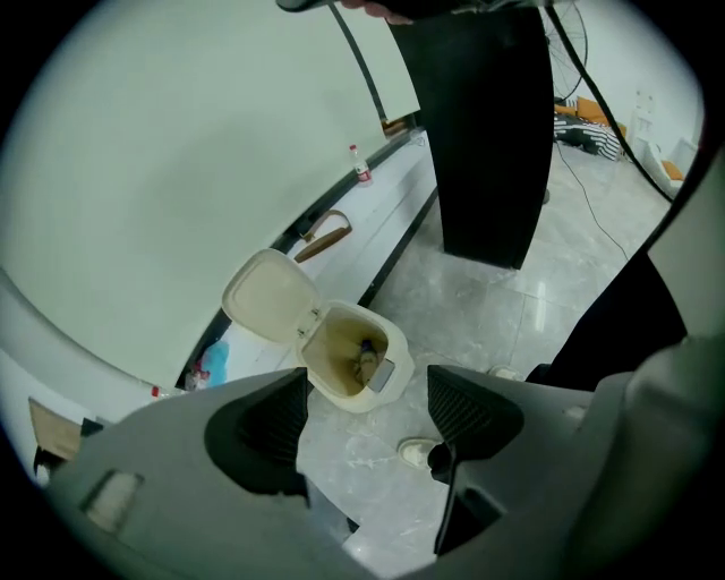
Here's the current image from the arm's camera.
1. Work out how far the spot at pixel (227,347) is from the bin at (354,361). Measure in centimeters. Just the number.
51.3
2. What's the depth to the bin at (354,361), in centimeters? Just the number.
65.5
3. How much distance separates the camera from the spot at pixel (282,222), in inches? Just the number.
24.1
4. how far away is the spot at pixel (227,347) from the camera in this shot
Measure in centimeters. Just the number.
54.2
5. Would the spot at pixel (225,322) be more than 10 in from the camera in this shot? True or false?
True
